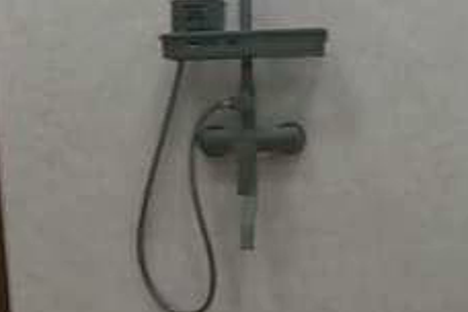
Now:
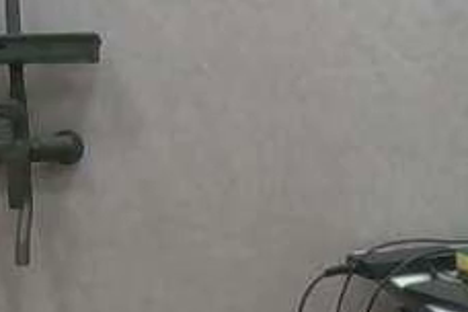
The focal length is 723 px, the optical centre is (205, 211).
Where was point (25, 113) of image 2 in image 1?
[253, 105]
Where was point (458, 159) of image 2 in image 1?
out of view
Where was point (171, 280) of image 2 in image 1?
[387, 269]
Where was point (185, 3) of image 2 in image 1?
out of view
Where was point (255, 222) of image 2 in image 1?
out of view
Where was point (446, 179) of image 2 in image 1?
out of view
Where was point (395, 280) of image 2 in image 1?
out of view
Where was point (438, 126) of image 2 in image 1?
out of view
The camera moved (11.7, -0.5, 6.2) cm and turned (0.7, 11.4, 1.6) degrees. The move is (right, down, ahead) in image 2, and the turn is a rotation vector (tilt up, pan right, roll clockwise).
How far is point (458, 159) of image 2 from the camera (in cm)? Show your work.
In image 1: out of view, so can't triangulate
Depth: about 119.4 cm
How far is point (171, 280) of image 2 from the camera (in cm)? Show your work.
In image 1: (387, 269)
Lens distortion: small
Without the rotation = (387, 269) rotated by (-0.7, -11.4, -1.6) degrees = (241, 273)
Parallax in x = 241 - 171 = 70 px
Pixels from centre = 241 - 205 = 36 px
Depth = (focal length * move right - pixels from centre * move ahead) / parallax = (723 * 11.7 - 36 * 6.2) / 70 = (8459.1 - 223.2) / 70 = 8235.9 / 70 = 117.7 cm
